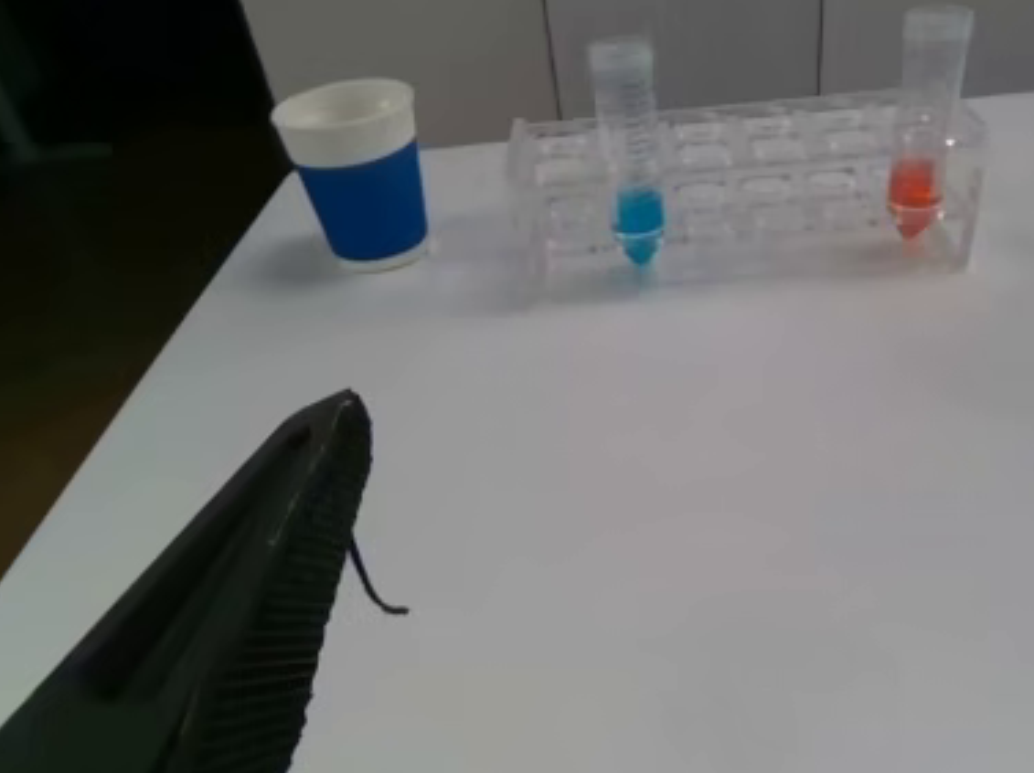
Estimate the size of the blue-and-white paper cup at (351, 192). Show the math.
Actual size ≈ 10.6 cm
Endpoints: (340, 84), (360, 269)
Size in the image = √((360 - 340)² + (269 - 84)²) = 186 px
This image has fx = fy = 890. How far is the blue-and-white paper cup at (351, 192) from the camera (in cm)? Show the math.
Distance = focal length × actual size / size in the image = 890 × 10.6 / 186 = 50.7 cm
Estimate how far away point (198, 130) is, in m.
2.953
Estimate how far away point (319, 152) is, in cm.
47.6
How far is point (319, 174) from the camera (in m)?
0.486
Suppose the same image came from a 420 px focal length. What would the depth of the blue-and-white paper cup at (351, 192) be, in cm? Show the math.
Distance = focal length × actual size / size in the image = 420 × 10.6 / 186 = 23.9 cm
